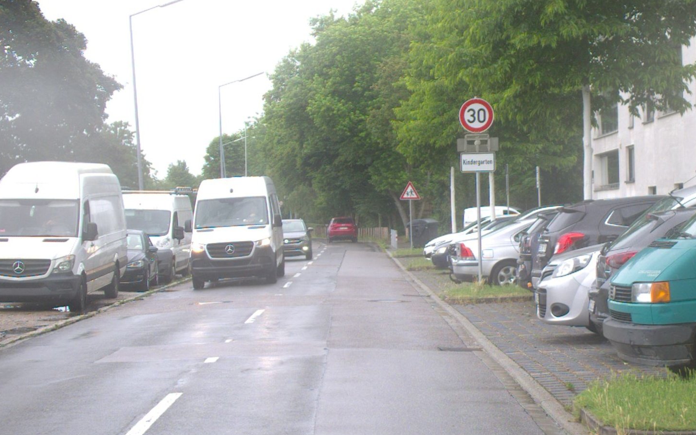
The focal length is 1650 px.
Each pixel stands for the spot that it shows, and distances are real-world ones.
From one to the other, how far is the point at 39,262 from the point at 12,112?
4032 cm

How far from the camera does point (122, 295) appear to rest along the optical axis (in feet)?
112

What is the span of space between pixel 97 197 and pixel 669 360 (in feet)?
64.7

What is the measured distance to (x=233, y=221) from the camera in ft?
126

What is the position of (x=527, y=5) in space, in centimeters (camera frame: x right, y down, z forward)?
(297, -348, 2728)

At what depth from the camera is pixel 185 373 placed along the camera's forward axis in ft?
50.6

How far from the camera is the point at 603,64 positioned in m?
28.2

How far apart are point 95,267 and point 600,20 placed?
10144 millimetres

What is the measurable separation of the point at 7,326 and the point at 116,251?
8.00 metres

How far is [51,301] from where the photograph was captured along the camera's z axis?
1257 inches

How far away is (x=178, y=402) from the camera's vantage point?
42.8 feet

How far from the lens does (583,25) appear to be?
87.3ft

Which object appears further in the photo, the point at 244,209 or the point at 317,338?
the point at 244,209

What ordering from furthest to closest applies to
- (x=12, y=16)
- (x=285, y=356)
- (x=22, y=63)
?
(x=12, y=16) > (x=22, y=63) > (x=285, y=356)

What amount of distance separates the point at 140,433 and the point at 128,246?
23221mm

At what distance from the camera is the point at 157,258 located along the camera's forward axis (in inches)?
1535

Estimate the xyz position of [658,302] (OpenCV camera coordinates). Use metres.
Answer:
(2.44, 0.66, 12.94)

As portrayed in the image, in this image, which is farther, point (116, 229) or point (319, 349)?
point (116, 229)

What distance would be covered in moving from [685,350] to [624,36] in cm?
1618

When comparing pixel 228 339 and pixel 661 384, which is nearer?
pixel 661 384

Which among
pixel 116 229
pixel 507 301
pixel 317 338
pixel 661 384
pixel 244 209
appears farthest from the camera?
pixel 244 209

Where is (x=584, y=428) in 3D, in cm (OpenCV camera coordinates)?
(162, 145, 1133)

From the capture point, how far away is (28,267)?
29.5 m
